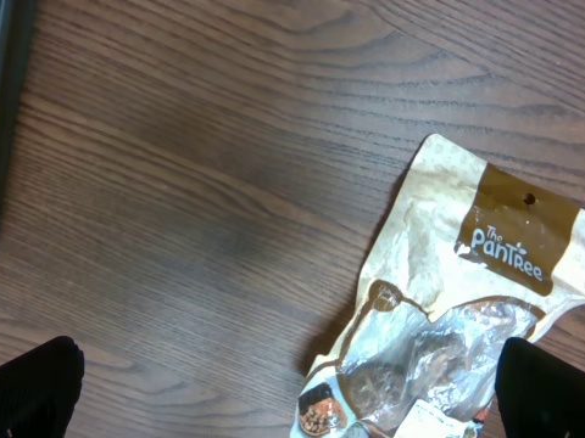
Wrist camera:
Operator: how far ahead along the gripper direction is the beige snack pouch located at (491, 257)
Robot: I'd say 0.139 m.
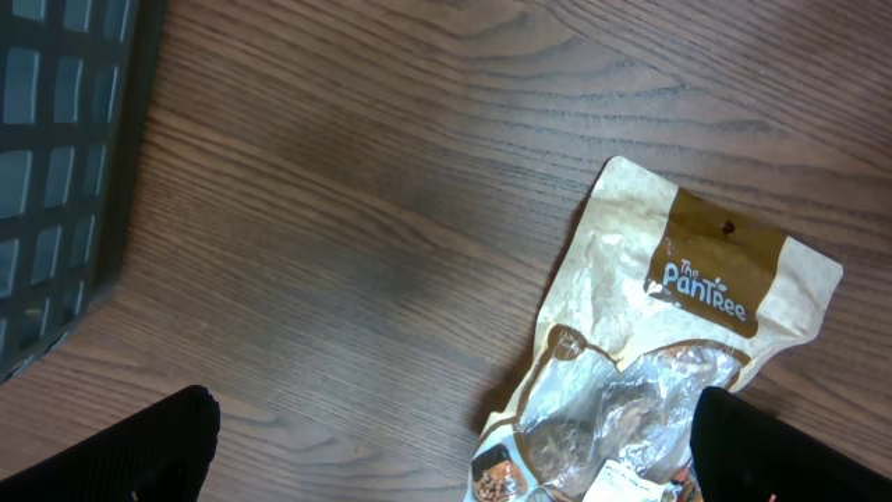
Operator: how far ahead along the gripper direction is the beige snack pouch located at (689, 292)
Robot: I'd say 0.139 m.
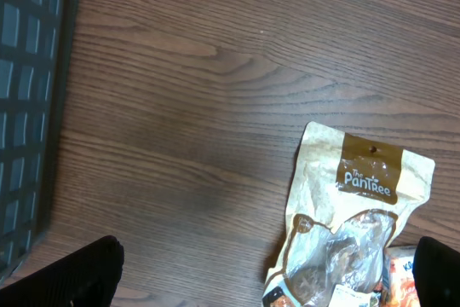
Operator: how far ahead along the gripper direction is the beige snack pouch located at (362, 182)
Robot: I'd say 0.176 m.
